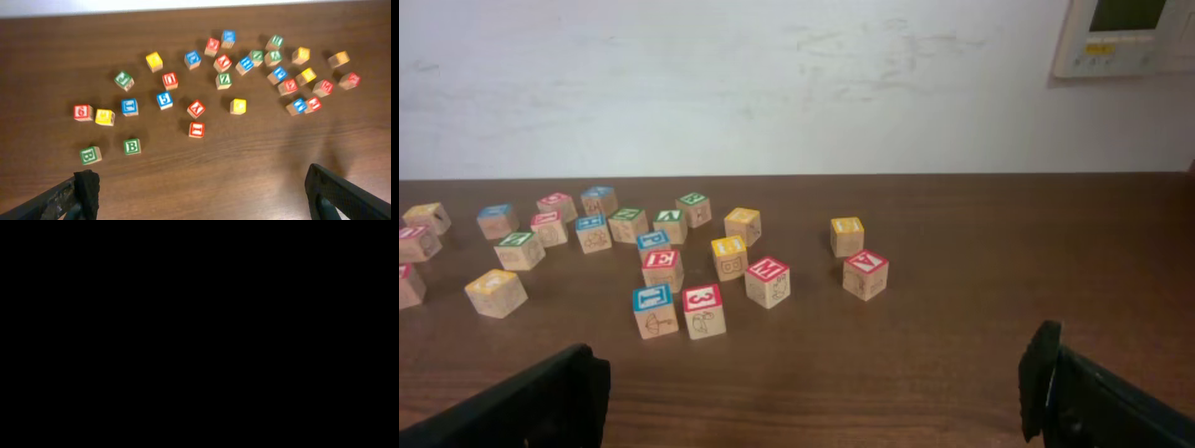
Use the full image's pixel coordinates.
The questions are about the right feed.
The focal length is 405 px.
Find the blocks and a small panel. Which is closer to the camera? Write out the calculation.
Blocks: at (703, 310), depth ≈ 32.4 cm
Small panel: at (1119, 36), depth ≈ 51.3 cm
Compare the depths: 32.4 < 51.3
Closer: blocks
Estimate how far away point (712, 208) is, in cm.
53.9
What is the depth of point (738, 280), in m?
0.40
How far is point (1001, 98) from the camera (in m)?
0.56
